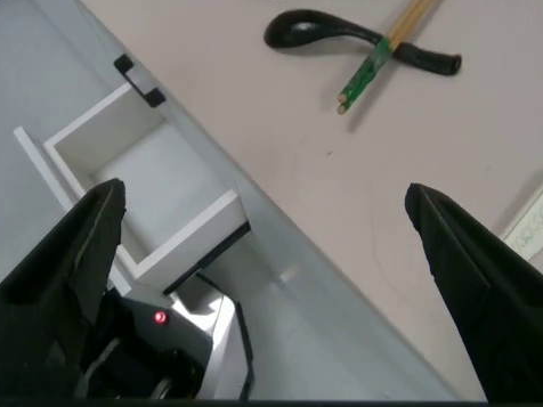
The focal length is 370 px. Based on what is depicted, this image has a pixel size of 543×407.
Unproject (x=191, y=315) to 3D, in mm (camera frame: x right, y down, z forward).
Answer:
(-180, 249, 813)

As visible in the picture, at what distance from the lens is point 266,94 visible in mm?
344

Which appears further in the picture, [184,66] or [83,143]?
[83,143]

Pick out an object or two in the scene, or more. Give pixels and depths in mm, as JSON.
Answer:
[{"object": "drawer", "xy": [140, 169], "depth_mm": 775}, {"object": "spoon", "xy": [305, 27], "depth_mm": 327}]

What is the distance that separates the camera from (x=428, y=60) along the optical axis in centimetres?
33.6

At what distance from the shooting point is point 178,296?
82.2cm

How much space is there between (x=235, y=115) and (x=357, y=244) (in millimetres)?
155

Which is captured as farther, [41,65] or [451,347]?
[41,65]

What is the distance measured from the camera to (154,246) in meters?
0.716

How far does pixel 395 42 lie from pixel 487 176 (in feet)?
0.442

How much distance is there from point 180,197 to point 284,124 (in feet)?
1.542

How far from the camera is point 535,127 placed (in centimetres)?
33.6

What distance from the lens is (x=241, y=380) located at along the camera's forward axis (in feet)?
2.671

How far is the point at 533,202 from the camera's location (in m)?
0.308

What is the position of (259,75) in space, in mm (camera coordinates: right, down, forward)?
(-12, -121, 351)

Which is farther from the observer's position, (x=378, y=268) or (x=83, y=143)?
(x=83, y=143)

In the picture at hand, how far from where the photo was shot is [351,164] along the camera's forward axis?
31.8 cm

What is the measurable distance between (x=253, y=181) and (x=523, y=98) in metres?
0.253
